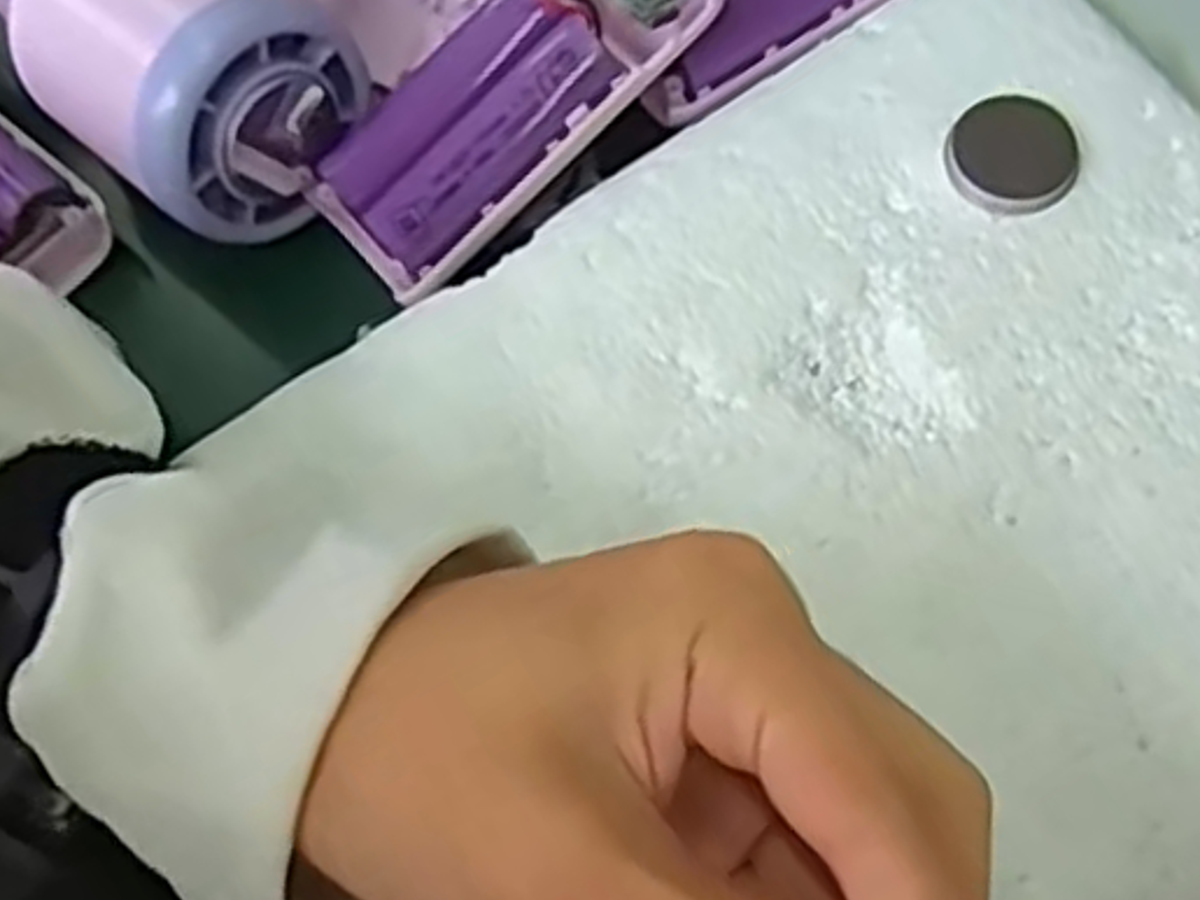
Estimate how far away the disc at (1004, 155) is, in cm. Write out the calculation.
Opposite edges: (943, 155), (1080, 155)
Real size ~ 3.2 cm
Size in the image = 1080 - 943 = 137 px
Focal length ~ 1310 px
Depth = focal length * real size / size in the image = 1310 * 3.2 / 137 = 30.6 cm
